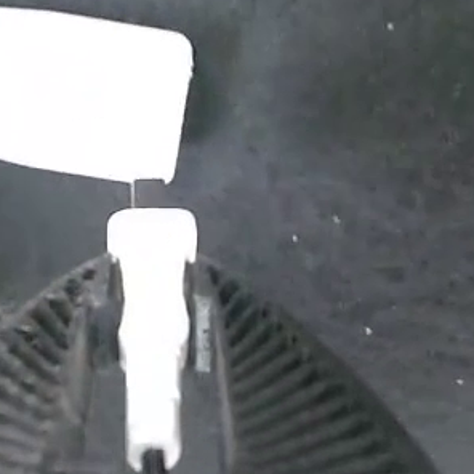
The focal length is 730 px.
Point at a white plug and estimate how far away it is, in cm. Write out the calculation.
Location: (151, 242)
Edges: (152, 208), (152, 449)
Apparent size = 449 − 208 = 241 px
True size ≈ 4.3 cm
Depth = focal length × true size ÷ apparent size = 730 × 4.3 ÷ 241 = 13.0 cm
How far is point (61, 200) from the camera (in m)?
0.18
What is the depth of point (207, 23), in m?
0.16
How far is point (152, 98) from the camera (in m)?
0.15
